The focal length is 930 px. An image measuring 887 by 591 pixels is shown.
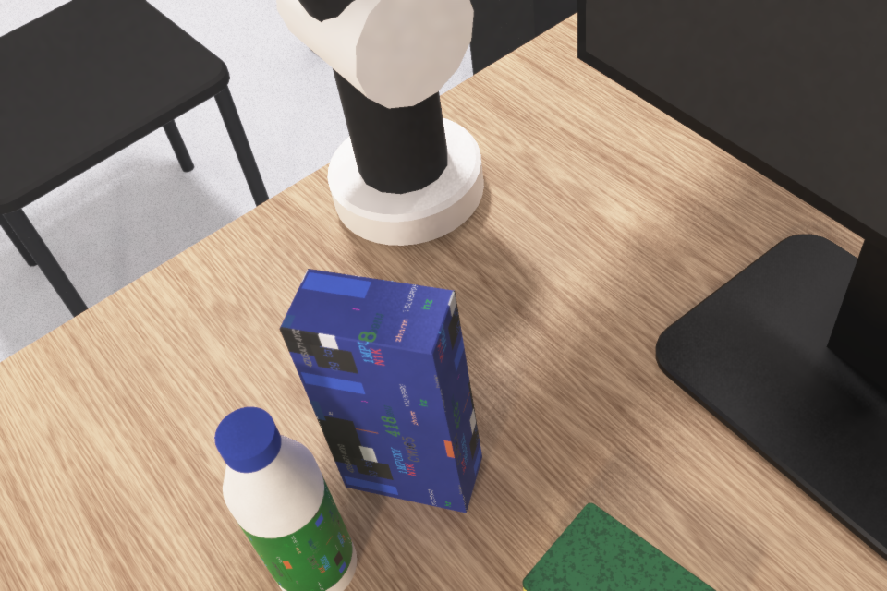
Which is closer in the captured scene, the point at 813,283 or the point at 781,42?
the point at 781,42

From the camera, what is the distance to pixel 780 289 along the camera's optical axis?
0.66 meters

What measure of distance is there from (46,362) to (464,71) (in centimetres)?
162.4

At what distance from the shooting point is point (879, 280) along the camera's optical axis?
0.55 metres

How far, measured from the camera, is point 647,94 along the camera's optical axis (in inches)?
24.27

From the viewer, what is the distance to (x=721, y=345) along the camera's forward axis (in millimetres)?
635

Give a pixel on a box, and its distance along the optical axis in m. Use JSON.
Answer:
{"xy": [388, 385], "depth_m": 0.489}

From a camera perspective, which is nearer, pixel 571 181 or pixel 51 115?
pixel 571 181

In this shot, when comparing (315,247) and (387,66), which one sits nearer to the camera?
(387,66)

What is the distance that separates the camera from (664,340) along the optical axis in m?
0.64

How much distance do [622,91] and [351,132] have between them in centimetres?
26.4

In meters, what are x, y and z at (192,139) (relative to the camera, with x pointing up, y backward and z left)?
(0.357, -2.140, 0.575)

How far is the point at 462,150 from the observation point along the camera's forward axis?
74.9 centimetres

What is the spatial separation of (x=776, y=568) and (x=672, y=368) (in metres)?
0.14

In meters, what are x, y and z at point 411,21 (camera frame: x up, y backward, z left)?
(0.175, -0.597, 0.020)

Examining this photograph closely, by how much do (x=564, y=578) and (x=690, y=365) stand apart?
0.593 ft

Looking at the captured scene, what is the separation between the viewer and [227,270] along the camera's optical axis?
29.29 inches

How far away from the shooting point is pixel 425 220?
71.5 cm
